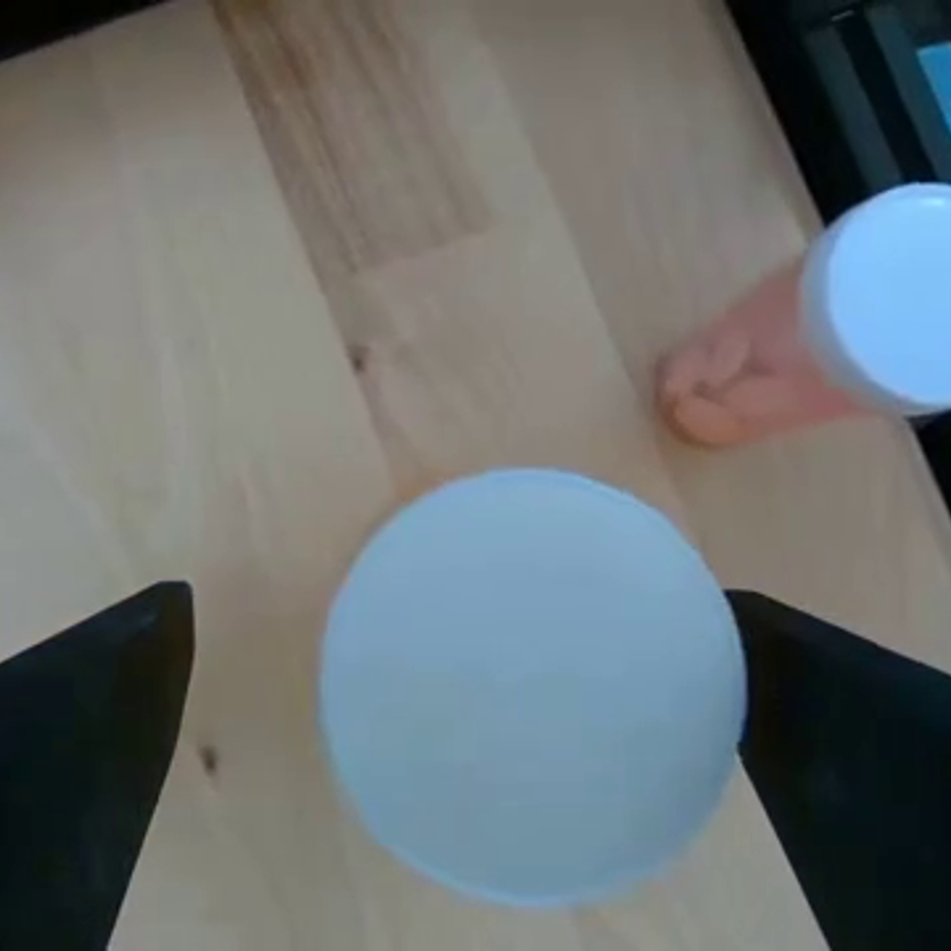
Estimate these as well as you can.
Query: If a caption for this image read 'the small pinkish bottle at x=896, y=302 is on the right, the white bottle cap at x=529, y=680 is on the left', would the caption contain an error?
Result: no
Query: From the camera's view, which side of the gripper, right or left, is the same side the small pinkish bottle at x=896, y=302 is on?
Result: right
